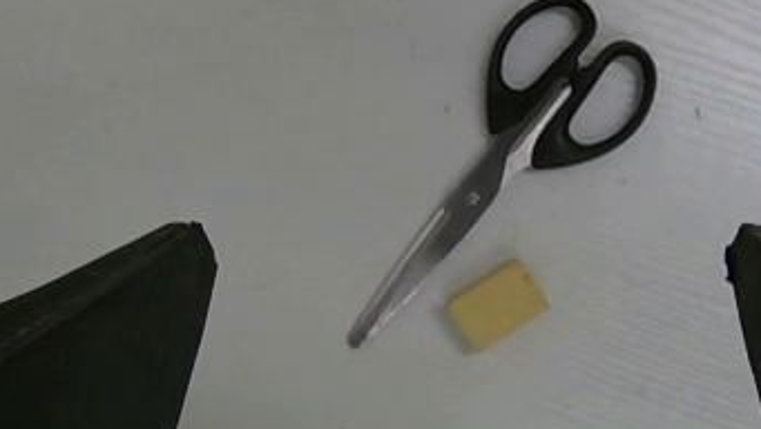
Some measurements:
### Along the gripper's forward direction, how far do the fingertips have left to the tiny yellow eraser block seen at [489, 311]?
About 74 mm.

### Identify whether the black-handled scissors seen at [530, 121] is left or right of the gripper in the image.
Right.

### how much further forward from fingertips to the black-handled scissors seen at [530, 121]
About 137 mm.

